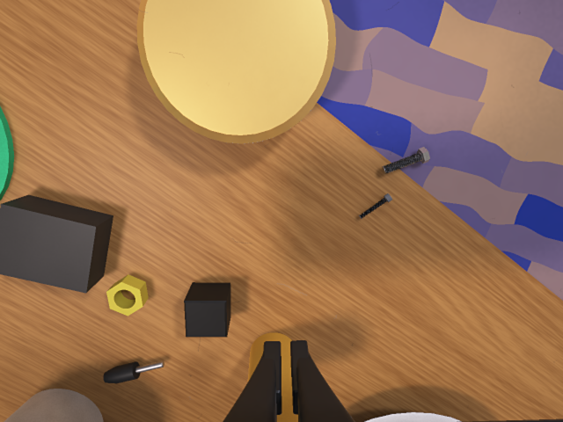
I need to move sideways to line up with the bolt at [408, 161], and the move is 0.069 m right.
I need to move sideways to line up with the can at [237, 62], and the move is 0.020 m left.
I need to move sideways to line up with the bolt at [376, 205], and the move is 0.054 m right.
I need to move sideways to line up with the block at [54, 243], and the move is 0.120 m left.
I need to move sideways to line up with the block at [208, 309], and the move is 0.042 m left.
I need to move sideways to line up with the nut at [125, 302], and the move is 0.095 m left.
